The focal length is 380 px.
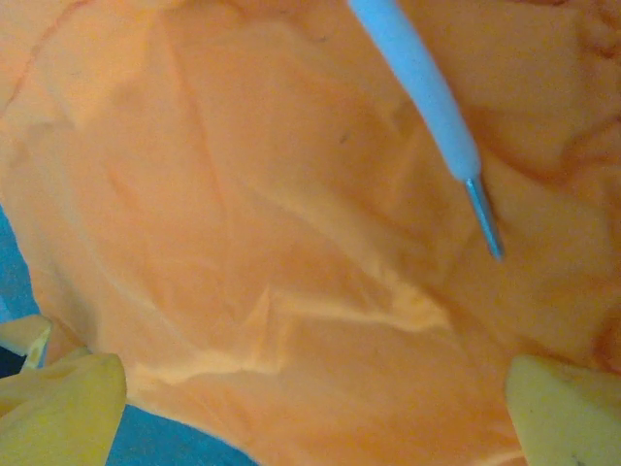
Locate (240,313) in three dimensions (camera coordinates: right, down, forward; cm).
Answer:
(-3.4, 3.9, 17.6)

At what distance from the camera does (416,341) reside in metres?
0.129

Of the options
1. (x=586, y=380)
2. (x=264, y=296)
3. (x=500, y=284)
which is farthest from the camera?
(x=264, y=296)

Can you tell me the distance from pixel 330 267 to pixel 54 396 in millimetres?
90

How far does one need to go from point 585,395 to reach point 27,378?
115 mm

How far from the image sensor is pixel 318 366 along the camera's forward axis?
15.7cm

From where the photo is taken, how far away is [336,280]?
141 millimetres

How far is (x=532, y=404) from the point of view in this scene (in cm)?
8.8

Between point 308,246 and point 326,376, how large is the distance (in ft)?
0.184

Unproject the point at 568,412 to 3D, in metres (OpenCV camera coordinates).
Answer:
(0.051, 0.036, 0.075)

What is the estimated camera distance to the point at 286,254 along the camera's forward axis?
15.2 cm

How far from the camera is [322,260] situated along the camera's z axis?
0.143 meters

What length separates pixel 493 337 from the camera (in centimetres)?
11.6

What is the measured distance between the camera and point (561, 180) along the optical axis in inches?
3.91

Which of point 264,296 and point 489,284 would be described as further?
point 264,296

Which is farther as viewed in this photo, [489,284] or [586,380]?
[489,284]

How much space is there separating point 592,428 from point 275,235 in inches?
4.44
